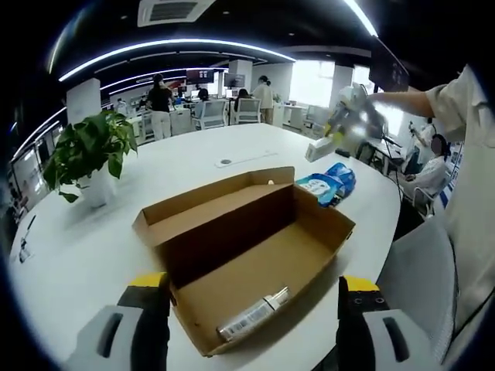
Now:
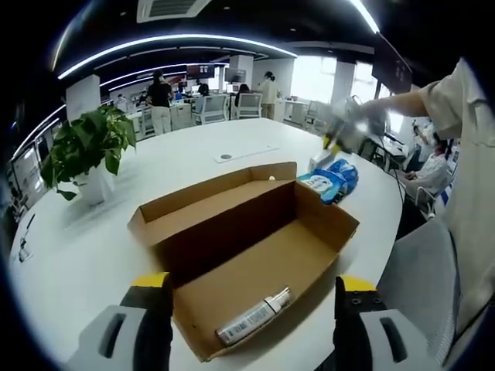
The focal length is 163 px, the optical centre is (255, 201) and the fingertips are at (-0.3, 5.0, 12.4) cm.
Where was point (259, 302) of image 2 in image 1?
[259, 301]
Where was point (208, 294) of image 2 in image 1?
[210, 293]
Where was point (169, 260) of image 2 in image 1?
[171, 260]
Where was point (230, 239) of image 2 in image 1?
[230, 241]
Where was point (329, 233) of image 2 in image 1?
[326, 234]
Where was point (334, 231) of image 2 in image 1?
[331, 233]
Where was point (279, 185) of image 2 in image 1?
[278, 188]
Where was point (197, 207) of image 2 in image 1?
[199, 210]
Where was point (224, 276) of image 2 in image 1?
[225, 276]
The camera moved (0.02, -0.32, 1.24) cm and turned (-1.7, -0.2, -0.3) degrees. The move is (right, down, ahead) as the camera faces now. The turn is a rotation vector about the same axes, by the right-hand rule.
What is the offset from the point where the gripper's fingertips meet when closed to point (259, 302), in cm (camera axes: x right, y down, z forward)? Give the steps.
In image 1: (259, 301)
Lens distortion: too large to triangulate
Estimated depth ≈ 19.0 cm
Right of the camera ≈ 0.6 cm
Down from the camera ≈ 13.7 cm
From the fingertips = (right, down, depth) - fingertips = (0.6, 13.7, 19.0) - (-0.3, 5.0, 12.4) = (0.9, 8.7, 6.6) cm
Is that point where the fingertips would close? no
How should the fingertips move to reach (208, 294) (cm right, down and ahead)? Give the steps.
In image 1: (210, 293)
Lens distortion: too large to triangulate
Estimated depth ≈ 21.4 cm
Right of the camera ≈ -7.2 cm
Down from the camera ≈ 14.3 cm
From the fingertips = (right, down, depth) - fingertips = (-7.2, 14.3, 21.4) - (-0.3, 5.0, 12.4) = (-6.9, 9.3, 9.0) cm
Is that point where the fingertips would close? no
